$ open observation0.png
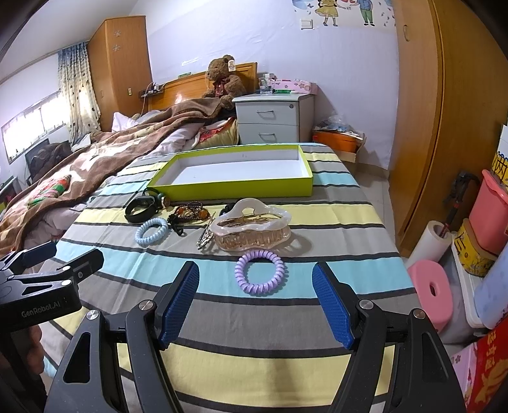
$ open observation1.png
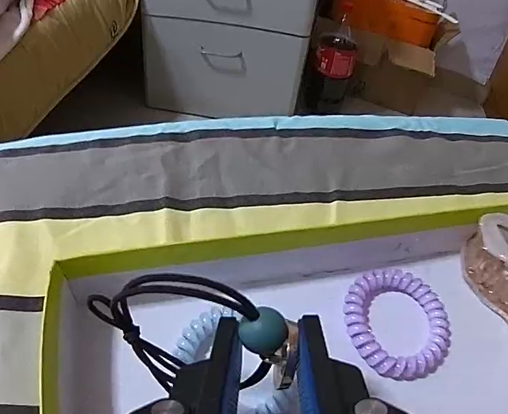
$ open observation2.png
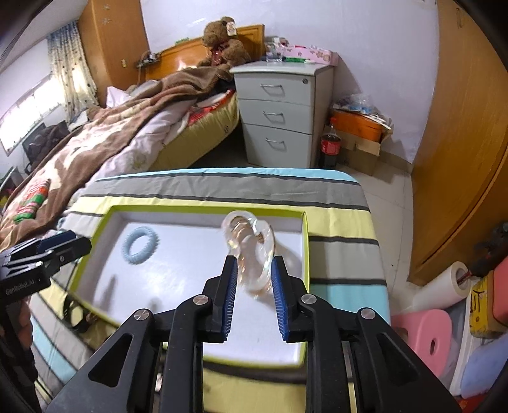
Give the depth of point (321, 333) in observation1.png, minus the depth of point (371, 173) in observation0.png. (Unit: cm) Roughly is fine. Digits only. -123
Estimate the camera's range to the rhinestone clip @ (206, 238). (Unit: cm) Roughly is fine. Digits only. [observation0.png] 24
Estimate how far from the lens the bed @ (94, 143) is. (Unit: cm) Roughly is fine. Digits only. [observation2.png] 72
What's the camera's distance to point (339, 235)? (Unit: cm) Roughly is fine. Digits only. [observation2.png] 21
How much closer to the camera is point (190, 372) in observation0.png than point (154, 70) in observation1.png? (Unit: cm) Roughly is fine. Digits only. 85
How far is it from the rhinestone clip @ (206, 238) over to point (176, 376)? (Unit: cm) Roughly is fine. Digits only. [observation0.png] 17
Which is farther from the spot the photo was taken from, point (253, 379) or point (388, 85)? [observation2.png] point (388, 85)
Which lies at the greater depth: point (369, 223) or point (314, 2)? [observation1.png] point (314, 2)
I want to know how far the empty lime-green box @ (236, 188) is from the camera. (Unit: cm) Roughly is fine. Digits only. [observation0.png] 30
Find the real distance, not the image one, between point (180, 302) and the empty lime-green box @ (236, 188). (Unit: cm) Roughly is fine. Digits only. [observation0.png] 23
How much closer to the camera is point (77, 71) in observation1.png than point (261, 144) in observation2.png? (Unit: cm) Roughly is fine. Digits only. 28
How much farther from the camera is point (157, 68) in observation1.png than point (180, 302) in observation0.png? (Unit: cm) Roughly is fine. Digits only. 88
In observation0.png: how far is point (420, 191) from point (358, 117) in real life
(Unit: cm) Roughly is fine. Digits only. 86
